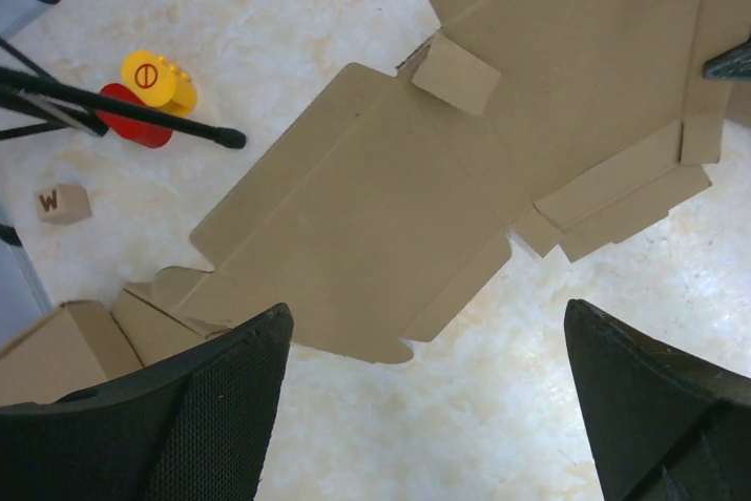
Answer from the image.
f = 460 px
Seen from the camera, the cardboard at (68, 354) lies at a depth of 36 cm.
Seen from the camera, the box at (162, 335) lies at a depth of 38 cm.
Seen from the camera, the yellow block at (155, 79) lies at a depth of 42 cm.
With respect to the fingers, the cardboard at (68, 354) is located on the left.
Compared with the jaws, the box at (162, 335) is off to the left.
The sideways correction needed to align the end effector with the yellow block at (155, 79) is 25 cm to the left.
